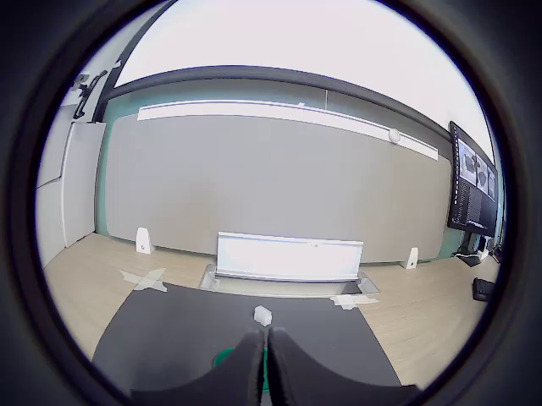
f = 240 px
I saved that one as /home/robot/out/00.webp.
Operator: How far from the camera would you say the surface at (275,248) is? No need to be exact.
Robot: 49 cm
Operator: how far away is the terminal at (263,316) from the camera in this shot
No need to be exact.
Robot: 31 cm
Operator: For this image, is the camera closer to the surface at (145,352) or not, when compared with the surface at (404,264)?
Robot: yes
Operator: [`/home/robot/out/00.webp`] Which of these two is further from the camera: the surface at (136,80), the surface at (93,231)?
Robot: the surface at (93,231)
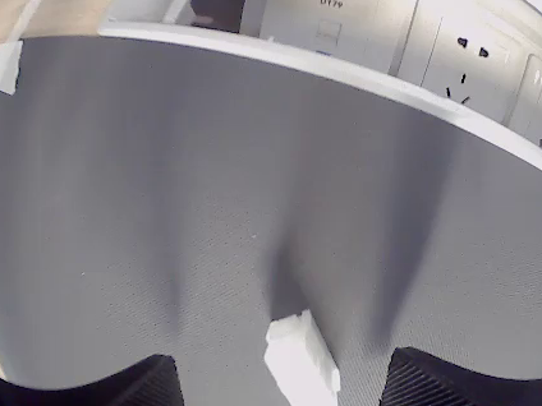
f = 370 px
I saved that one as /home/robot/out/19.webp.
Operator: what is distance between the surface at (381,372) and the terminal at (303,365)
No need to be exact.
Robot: 4 cm
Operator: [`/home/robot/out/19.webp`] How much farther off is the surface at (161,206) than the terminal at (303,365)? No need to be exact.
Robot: 3 cm
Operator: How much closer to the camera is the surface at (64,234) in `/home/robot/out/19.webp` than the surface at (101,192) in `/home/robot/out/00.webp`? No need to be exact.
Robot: 40 cm
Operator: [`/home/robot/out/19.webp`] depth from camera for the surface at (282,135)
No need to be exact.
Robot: 9 cm
